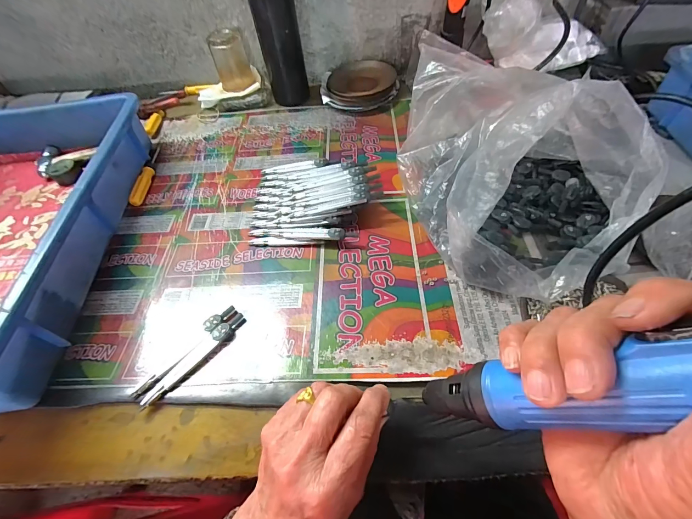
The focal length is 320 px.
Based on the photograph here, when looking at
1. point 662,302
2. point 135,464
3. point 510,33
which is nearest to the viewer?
point 662,302

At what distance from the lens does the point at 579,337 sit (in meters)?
0.128

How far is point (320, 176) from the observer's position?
402 millimetres

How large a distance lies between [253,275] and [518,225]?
30.2 cm

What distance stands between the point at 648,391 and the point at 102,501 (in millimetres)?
1035

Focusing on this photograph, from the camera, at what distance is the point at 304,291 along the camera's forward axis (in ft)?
1.107

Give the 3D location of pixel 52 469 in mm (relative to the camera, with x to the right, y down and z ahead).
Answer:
(-238, 170, 257)

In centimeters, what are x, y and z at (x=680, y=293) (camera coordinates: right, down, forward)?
(12.1, 1.2, 11.5)

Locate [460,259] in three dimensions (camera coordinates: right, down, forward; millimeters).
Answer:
(114, 0, 317)

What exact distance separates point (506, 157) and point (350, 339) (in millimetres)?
245

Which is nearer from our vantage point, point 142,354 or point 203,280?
point 142,354

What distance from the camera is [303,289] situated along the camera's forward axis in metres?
0.339

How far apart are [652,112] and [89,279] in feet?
2.486

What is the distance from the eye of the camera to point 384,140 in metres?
0.483

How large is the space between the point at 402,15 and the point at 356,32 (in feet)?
0.257

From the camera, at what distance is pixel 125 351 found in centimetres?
31.3

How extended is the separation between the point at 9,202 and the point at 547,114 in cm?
68.2

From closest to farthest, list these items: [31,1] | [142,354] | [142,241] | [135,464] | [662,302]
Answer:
[662,302]
[135,464]
[142,354]
[142,241]
[31,1]

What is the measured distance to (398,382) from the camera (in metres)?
0.273

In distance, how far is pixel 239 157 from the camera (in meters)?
0.484

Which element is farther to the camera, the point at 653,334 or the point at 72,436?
the point at 72,436

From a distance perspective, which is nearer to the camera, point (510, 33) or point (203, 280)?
point (203, 280)

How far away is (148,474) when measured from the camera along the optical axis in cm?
24.9
